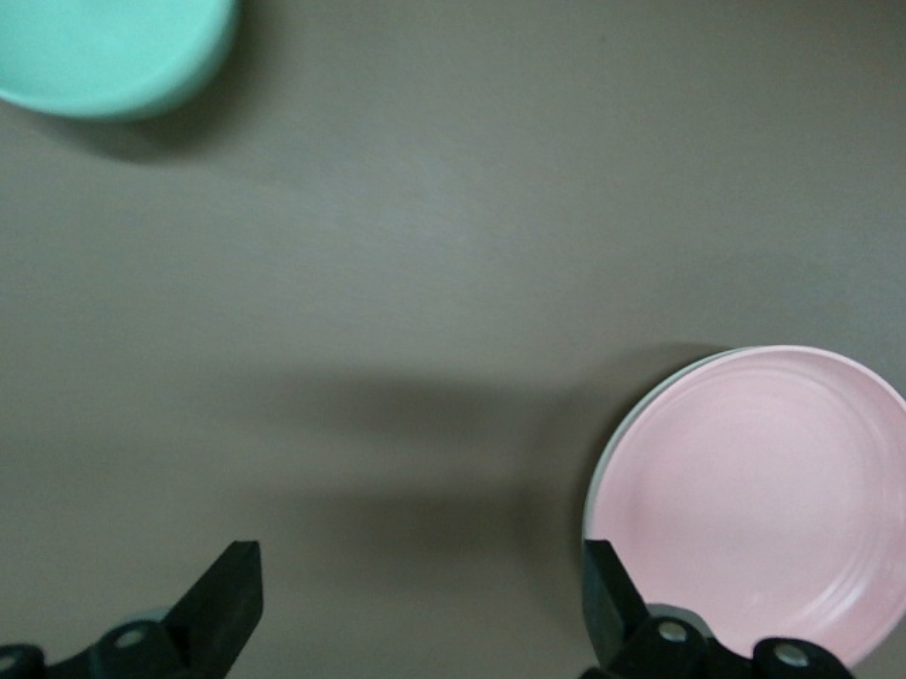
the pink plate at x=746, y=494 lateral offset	Right: 17.7 cm
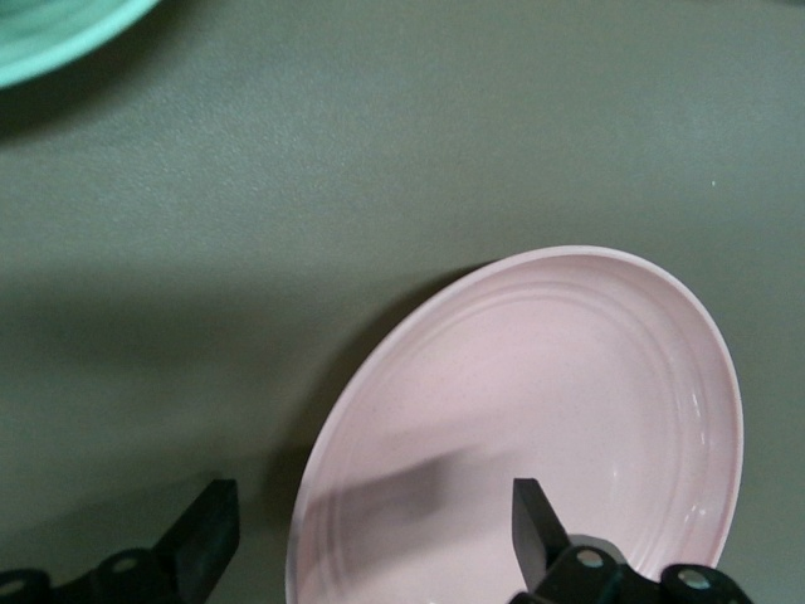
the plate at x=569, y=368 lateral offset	Right: 7.7 cm
